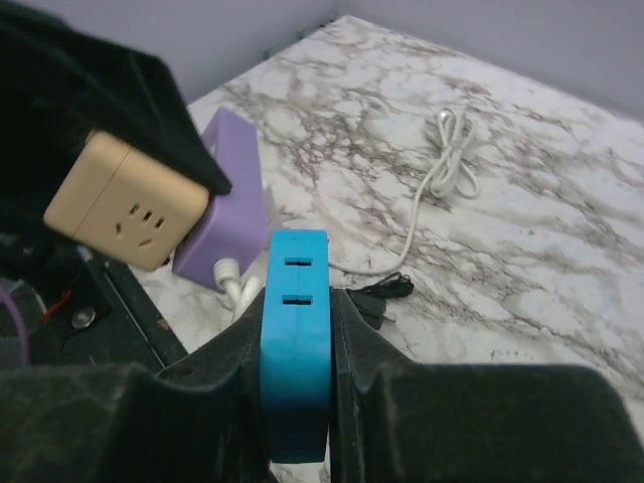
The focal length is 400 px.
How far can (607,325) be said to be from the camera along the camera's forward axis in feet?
1.39

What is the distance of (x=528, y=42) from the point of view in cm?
66.4

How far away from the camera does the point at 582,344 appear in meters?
0.42

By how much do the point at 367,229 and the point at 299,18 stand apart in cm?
64.0

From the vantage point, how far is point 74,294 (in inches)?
21.36

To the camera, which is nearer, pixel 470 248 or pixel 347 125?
pixel 470 248

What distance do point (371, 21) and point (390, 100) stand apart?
0.32 metres

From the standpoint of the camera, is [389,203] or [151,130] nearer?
[151,130]

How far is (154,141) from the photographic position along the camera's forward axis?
0.18 m

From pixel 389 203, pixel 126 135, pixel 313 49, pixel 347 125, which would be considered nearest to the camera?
pixel 126 135

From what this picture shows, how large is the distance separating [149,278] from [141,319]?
0.06 m

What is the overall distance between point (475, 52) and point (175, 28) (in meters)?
0.58

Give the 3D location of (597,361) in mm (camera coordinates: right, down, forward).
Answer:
(283, 122, 405)

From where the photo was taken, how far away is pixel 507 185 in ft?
1.83

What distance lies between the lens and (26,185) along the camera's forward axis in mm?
187

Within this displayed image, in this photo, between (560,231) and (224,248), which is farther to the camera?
(560,231)

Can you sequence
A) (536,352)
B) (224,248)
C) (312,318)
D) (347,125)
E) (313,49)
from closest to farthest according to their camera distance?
1. (312,318)
2. (224,248)
3. (536,352)
4. (347,125)
5. (313,49)

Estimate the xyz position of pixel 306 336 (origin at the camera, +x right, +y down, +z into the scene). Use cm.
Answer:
(-0.4, 2.1, 9.2)

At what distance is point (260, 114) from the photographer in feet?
2.41

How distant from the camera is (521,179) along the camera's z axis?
0.56m

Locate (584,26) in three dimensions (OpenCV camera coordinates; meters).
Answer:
(0.390, -0.328, 0.587)

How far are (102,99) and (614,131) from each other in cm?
69.1

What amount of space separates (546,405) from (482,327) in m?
0.45
